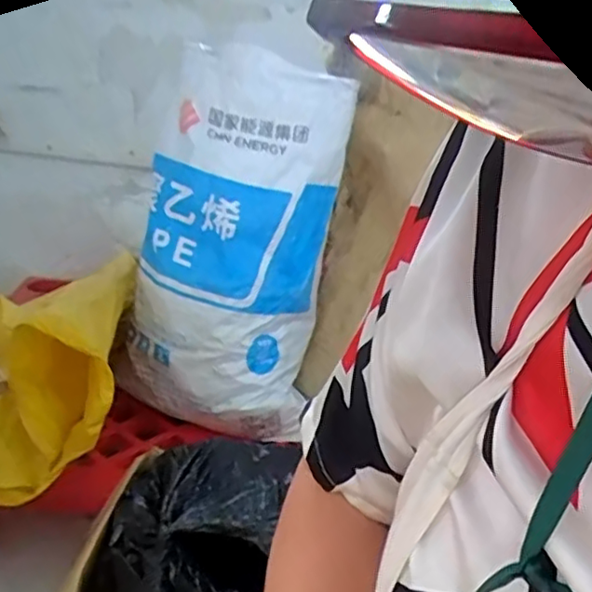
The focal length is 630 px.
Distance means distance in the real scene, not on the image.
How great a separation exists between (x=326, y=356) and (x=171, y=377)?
1.037 ft

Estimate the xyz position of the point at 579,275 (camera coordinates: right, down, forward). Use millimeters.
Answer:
(96, -7, 214)

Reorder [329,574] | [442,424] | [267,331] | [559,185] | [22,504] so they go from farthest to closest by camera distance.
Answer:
1. [267,331]
2. [22,504]
3. [329,574]
4. [442,424]
5. [559,185]

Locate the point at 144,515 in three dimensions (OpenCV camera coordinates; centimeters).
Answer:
(-19.4, 28.1, 81.0)

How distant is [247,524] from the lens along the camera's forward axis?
792mm

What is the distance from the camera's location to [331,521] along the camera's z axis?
0.376 m

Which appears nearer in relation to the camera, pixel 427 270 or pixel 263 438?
pixel 427 270

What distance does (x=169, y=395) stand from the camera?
123.6 centimetres

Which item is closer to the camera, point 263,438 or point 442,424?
point 442,424

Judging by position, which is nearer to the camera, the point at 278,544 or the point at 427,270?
the point at 427,270

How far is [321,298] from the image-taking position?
1318 millimetres

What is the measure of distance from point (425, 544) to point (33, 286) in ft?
6.264

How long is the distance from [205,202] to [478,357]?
944mm

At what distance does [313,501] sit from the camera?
1.290 ft

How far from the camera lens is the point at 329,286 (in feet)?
4.316

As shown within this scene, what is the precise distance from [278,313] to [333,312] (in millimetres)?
147

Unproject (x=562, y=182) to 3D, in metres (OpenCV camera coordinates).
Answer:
(0.097, -0.041, 0.230)

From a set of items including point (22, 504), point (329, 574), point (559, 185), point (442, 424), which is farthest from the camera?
point (22, 504)

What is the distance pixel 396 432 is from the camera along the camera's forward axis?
31.8 centimetres

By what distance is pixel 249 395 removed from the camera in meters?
1.210

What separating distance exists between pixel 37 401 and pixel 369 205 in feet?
2.367

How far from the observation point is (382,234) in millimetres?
1275

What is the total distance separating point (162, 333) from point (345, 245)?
469 mm
